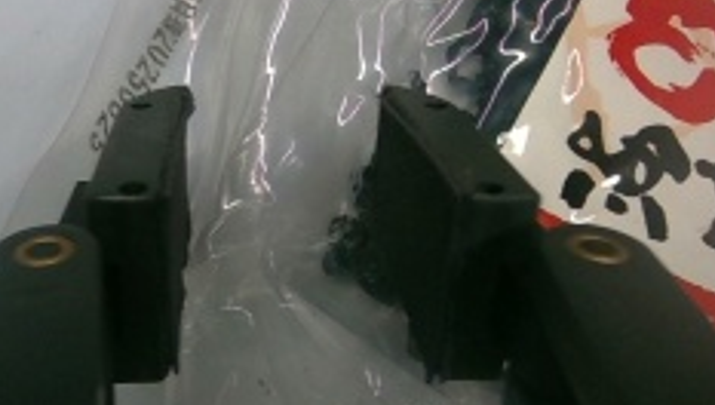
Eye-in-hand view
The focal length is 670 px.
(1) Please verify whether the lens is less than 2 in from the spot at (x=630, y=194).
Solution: No.
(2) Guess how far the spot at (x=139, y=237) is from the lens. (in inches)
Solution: Approx. 2.9 in.
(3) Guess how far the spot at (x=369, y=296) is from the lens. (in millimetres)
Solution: Approx. 97 mm.
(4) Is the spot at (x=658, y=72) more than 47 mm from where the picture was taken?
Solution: Yes.
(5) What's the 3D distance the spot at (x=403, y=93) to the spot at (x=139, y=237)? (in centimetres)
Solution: Approx. 4.6 cm.
